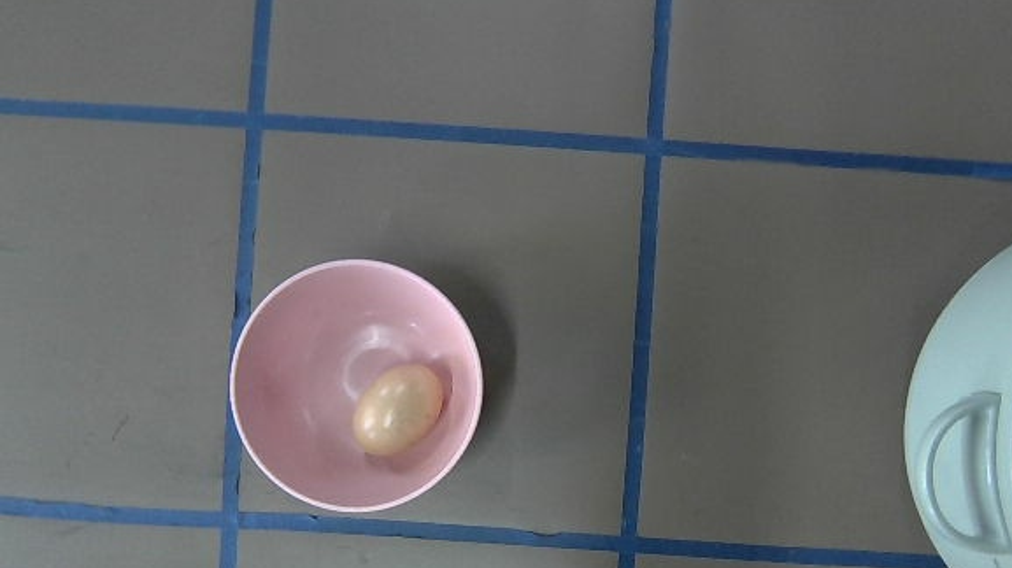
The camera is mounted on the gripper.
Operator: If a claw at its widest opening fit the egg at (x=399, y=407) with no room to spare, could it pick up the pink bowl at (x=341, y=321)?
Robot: no
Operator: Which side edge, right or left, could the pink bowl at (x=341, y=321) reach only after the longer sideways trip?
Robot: right
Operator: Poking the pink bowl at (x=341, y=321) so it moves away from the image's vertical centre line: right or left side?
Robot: right
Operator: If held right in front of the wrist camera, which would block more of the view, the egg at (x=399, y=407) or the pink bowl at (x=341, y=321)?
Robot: the pink bowl
